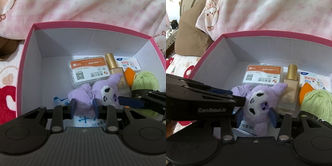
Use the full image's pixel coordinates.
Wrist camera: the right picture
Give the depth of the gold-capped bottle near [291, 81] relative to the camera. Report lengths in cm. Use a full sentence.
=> The gold-capped bottle near [291, 81] lies at roughly 17 cm from the camera.
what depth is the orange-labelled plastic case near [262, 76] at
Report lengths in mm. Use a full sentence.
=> Relative to the camera, the orange-labelled plastic case near [262, 76] sits at a depth of 201 mm.
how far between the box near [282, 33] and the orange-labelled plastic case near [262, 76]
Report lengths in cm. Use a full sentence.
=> The segment joining the box near [282, 33] and the orange-labelled plastic case near [262, 76] has a length of 10 cm.
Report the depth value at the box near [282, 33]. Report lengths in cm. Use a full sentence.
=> The box near [282, 33] sits 16 cm from the camera.
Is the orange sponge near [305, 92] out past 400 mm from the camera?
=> No
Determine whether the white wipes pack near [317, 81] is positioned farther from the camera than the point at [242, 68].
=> No
